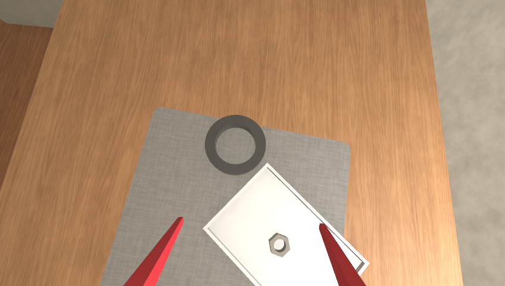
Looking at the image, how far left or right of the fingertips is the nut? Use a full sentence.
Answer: Taken left-right from the claw, the nut is located 50 millimetres right.
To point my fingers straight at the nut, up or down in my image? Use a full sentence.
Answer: The gripper, to aim squarely at the nut, must move in the image down.
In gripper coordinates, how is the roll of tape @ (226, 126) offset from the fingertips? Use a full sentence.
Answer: Relative to the gripper's fingertips, the roll of tape is positioned 53 millimetres left, 5 millimetres up and 267 millimetres forward.
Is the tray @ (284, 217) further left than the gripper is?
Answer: No
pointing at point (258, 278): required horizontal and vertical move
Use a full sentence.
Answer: The sideways and vertical offset from the gripper's axis to point (258, 278) is 7 millimetres right and 233 millimetres down.
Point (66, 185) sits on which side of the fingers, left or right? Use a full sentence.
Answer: To line up with point (66, 185), the gripper must shift left.
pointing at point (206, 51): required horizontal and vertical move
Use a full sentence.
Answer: The end effector points straight at point (206, 51) after shifting 105 millimetres left and 143 millimetres up.
